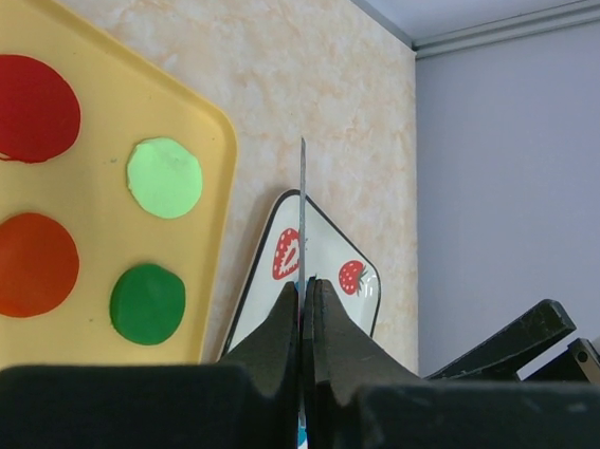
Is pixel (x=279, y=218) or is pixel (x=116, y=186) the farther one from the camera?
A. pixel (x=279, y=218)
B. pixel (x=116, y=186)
A
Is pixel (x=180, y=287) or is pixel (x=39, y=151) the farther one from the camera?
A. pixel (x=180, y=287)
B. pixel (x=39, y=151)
A
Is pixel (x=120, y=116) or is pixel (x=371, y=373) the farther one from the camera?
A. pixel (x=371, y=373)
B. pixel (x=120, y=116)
B
